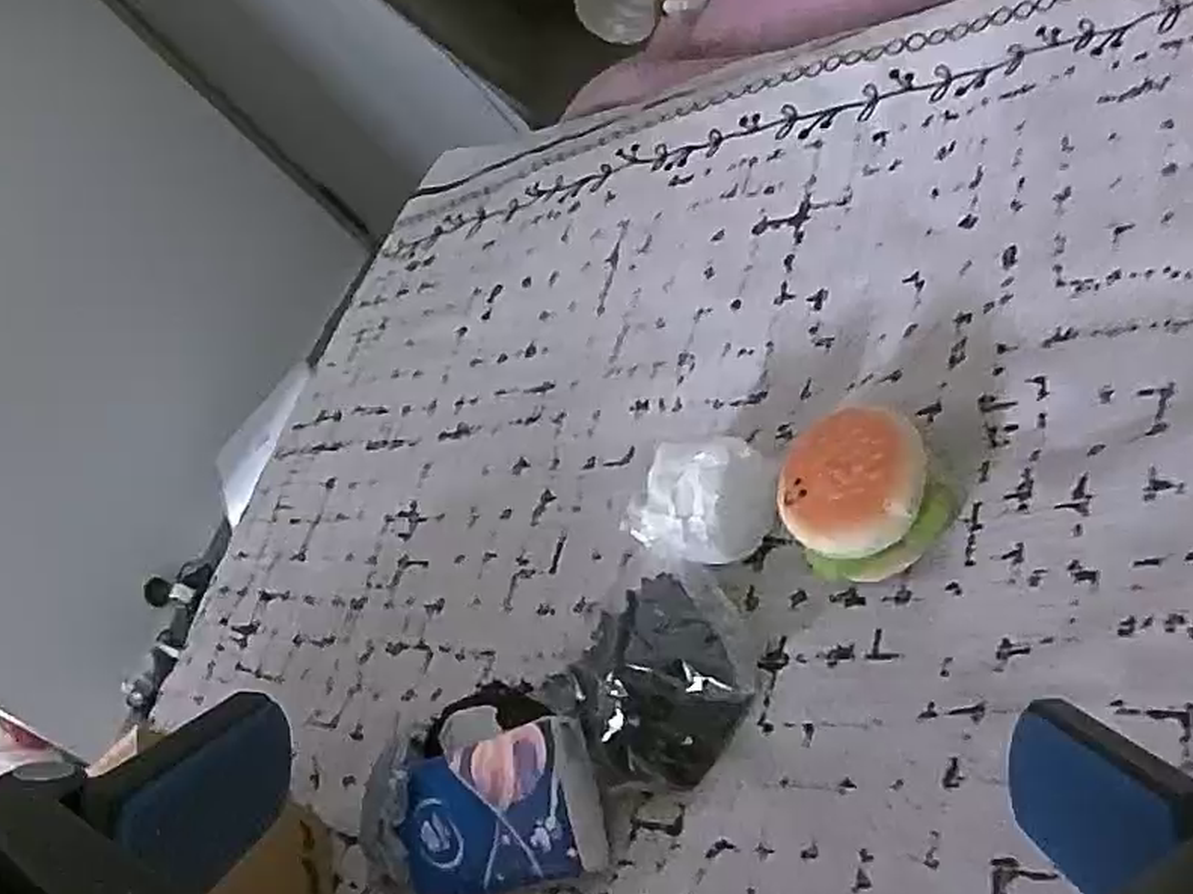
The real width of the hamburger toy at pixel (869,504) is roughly 47 millimetres.
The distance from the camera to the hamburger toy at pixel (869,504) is 325 millimetres.
